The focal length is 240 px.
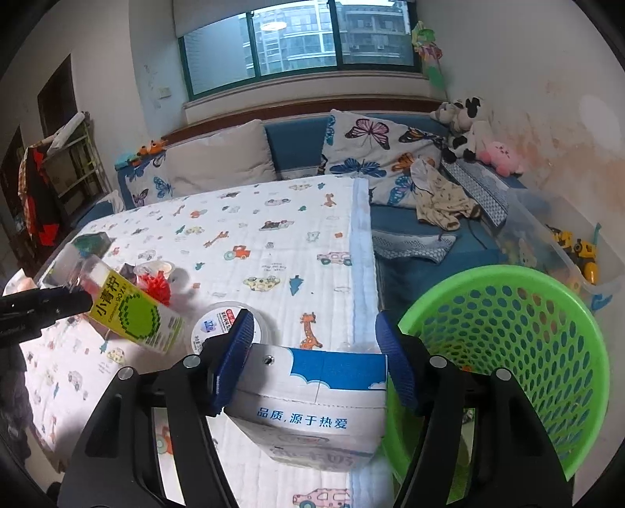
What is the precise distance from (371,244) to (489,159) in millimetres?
908

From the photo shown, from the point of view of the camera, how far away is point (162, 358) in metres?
0.224

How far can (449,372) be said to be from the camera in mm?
65

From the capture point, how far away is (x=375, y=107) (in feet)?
4.119

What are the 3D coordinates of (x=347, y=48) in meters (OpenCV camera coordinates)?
(0.265, -1.638, 1.406)

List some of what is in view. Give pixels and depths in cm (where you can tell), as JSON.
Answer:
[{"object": "blue-and-white milk carton", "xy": [312, 395], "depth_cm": 8.2}, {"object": "green mesh basket", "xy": [519, 351]}]

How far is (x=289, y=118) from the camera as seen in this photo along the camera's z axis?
3.935ft

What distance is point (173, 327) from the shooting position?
21.6 centimetres

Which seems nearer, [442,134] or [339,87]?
[442,134]

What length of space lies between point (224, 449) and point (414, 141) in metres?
1.237

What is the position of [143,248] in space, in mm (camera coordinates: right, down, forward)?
(-361, -8, 418)

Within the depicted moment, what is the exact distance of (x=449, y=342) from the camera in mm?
280

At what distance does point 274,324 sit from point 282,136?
1.125 metres

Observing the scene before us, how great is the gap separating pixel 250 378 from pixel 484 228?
101.0cm

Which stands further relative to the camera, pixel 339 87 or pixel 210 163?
pixel 339 87

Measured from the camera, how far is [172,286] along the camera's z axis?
319 mm

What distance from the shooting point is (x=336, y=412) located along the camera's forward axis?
0.075m

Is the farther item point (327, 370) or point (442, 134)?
point (442, 134)
